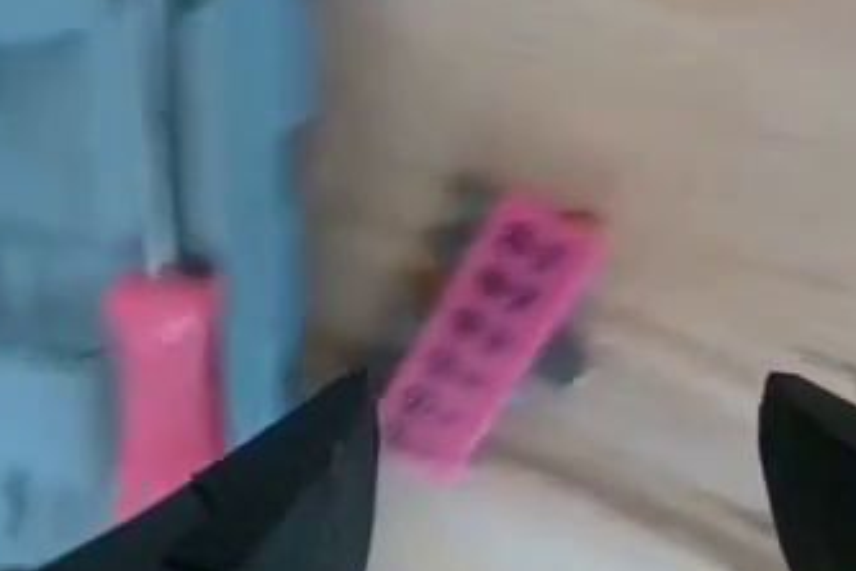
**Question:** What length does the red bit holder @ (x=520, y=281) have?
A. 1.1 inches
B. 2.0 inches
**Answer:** B. 2.0 inches

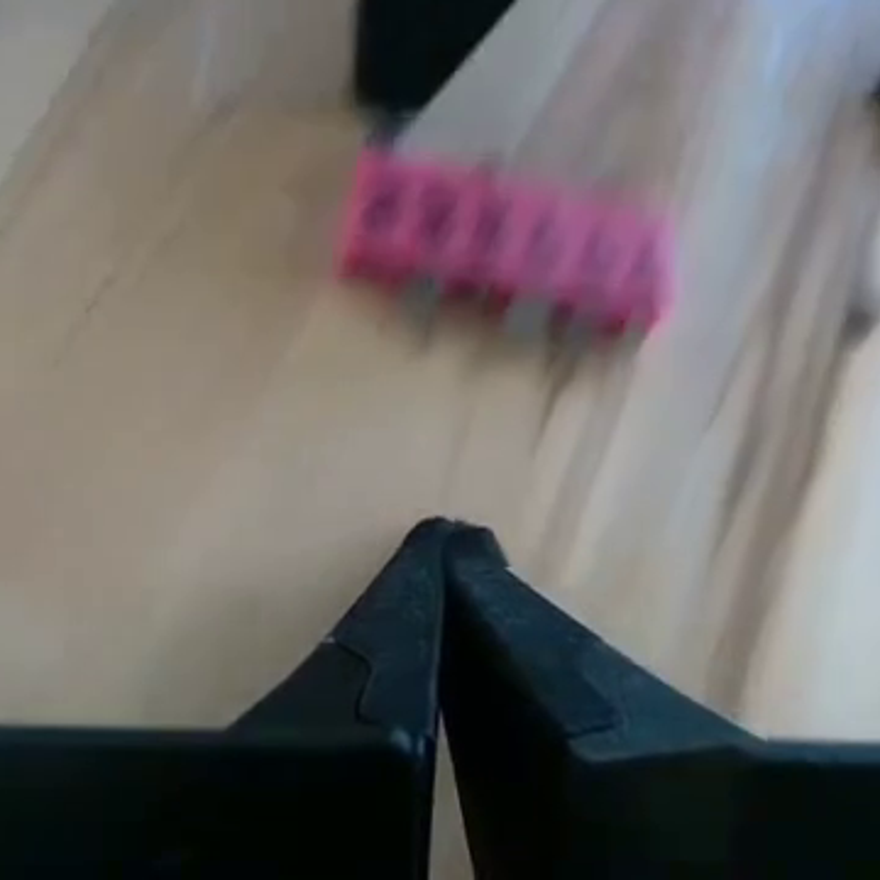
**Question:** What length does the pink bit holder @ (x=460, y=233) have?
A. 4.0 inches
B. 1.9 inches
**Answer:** B. 1.9 inches

